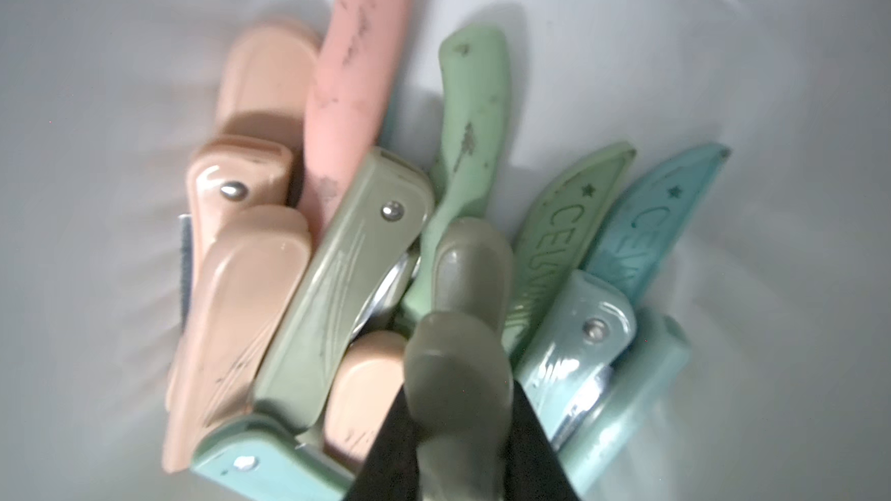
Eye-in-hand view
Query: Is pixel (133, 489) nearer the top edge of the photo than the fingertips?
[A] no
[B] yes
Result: A
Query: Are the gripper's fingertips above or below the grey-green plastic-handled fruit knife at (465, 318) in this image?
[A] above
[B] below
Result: B
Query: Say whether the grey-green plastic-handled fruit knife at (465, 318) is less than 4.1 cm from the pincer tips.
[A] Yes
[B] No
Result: A
